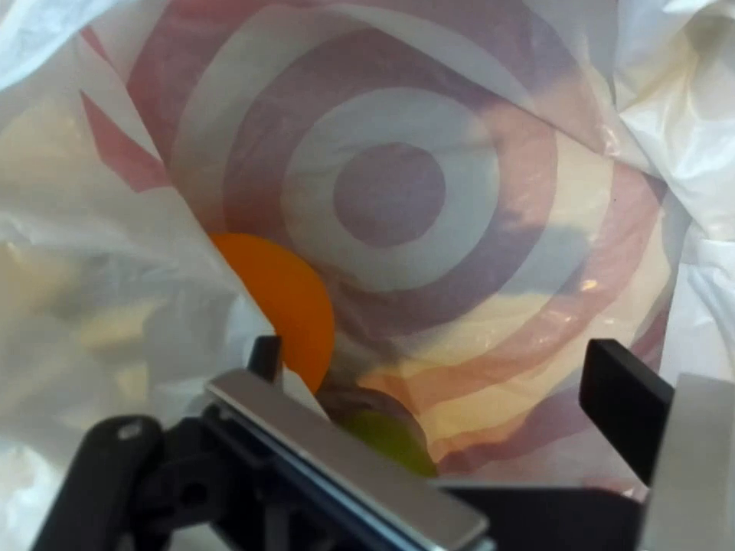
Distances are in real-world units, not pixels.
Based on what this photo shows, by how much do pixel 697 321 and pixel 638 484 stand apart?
0.108 metres

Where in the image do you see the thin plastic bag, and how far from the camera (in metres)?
[387,295], 0.243 metres

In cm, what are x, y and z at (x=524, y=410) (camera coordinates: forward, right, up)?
(27.2, 7.4, -6.4)

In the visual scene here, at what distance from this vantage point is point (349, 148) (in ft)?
0.708

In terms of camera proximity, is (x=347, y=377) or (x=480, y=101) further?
(x=347, y=377)

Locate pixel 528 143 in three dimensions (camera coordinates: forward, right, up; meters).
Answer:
(0.219, 0.061, 0.050)

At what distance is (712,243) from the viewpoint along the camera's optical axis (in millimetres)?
213

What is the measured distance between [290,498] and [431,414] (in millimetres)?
188

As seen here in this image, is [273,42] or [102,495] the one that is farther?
[273,42]

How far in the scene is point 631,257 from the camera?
242 mm

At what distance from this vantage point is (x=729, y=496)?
88 millimetres

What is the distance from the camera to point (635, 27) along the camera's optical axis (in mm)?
180

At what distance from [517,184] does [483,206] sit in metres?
0.015

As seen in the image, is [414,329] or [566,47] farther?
[414,329]

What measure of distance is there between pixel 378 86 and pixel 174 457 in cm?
15.3

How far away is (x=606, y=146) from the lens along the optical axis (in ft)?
0.726

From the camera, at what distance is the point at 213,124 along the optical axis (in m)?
0.209

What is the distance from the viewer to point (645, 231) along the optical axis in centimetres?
23.8
